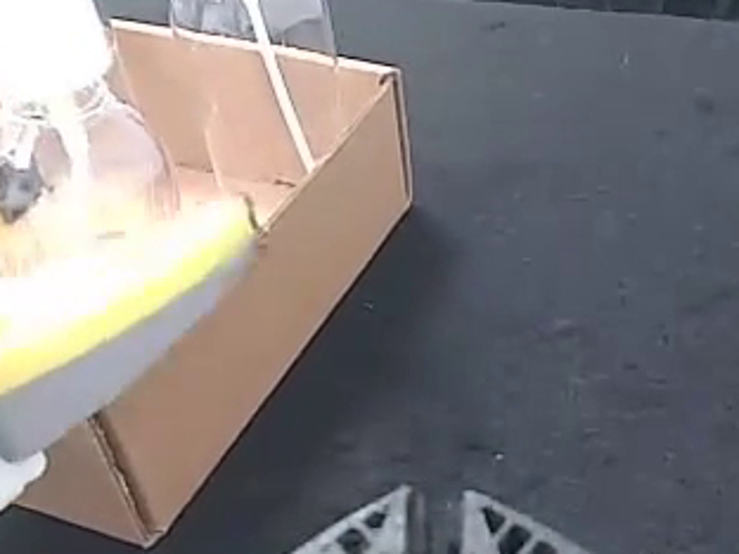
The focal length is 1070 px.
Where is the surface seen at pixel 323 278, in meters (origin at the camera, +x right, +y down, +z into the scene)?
(-0.013, 0.000, 0.304)

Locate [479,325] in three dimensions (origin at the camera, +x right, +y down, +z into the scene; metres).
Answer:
(0.030, 0.013, 0.297)

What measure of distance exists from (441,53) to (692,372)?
0.182 meters

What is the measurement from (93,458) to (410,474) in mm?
73

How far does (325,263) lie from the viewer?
11.93 inches

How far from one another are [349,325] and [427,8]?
0.179 metres

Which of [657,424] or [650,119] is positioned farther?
[650,119]

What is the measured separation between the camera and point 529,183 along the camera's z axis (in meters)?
0.342

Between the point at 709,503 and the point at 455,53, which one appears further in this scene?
the point at 455,53

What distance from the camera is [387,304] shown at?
0.310 m

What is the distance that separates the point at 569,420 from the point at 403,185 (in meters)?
0.103

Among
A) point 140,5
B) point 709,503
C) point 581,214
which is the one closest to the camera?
point 709,503

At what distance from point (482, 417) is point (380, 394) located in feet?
0.094

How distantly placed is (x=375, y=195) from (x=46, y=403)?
5.84 inches

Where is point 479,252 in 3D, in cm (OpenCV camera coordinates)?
(3.3, -0.7, 32.1)

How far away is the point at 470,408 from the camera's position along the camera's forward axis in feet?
0.903

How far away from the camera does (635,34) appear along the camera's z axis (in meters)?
0.401

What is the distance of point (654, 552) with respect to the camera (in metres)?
0.236

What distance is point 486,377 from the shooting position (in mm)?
282

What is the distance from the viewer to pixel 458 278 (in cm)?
31.3

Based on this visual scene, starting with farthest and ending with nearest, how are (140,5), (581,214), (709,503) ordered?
1. (140,5)
2. (581,214)
3. (709,503)

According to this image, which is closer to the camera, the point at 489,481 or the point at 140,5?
the point at 489,481

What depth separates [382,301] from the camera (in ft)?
1.021
